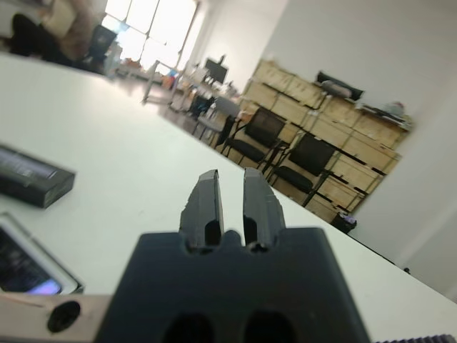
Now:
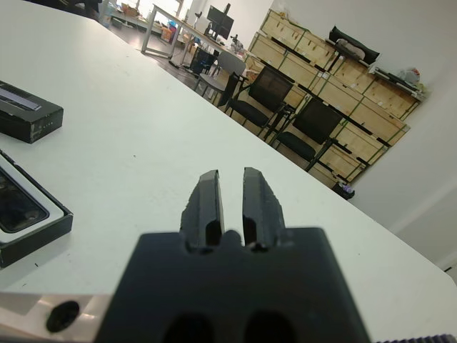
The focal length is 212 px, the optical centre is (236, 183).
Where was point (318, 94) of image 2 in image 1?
[310, 130]
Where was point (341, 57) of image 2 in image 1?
[328, 96]
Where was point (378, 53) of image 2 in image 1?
[361, 91]
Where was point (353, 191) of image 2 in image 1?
[355, 221]
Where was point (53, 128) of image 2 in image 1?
[66, 191]
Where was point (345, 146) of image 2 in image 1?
[341, 176]
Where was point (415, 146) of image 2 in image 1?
[410, 174]
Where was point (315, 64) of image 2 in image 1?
[304, 104]
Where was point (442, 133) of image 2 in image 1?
[434, 160]
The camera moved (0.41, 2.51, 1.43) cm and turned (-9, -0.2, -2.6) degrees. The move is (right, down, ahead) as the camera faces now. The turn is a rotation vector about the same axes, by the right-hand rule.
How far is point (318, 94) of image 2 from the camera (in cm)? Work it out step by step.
In image 1: (310, 130)
Lens distortion: small
With the camera's turn undone = (310, 130) rotated by (9, 0.2, 2.6) degrees = (318, 96)
Disparity in y = 96 − 94 = 2 px, too small to triangulate
Depth by eye ≈ 276.2 cm
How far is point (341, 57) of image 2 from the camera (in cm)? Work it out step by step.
In image 1: (328, 96)
Lens distortion: small
With the camera's turn undone = (328, 96) rotated by (9, 0.2, 2.6) degrees = (341, 59)
Disparity in y = 59 − 57 = 2 px, too small to triangulate
Depth by eye ≈ 273.2 cm
